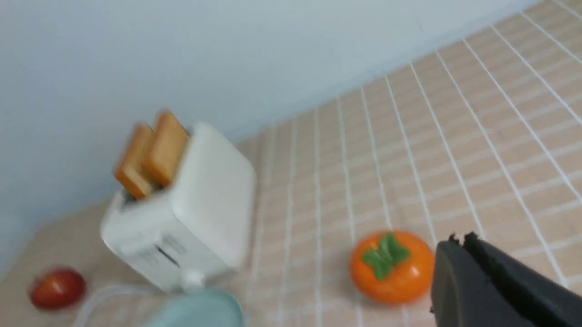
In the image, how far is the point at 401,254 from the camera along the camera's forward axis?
0.385 meters

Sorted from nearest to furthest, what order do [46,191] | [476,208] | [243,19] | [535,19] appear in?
[476,208], [535,19], [243,19], [46,191]

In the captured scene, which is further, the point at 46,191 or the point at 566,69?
the point at 46,191

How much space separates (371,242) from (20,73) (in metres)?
0.745

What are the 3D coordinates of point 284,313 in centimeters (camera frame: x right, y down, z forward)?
(-1.8, 16.4, 47.7)

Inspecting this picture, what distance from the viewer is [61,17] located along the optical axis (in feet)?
2.312

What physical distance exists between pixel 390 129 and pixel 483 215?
0.209 m

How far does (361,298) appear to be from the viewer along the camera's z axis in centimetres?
44.3

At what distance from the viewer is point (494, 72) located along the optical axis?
57.9 cm

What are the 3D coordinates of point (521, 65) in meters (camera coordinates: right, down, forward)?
(0.302, -0.144, 0.564)

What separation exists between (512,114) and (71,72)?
75.0 cm

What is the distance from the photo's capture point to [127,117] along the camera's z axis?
85.6cm

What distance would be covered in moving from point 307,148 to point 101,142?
493 mm

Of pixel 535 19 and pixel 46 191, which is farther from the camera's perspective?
pixel 46 191

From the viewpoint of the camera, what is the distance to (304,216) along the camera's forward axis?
1.884 feet

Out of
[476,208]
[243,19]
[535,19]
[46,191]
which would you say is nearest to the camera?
[476,208]

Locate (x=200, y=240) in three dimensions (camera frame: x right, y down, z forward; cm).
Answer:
(-12.2, 8.5, 50.5)

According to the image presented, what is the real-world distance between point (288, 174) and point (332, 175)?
8.7 cm

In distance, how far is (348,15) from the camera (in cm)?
71.1

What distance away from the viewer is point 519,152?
474 mm

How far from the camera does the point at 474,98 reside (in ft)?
1.857

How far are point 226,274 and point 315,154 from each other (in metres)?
0.231

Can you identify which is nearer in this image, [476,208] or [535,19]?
[476,208]
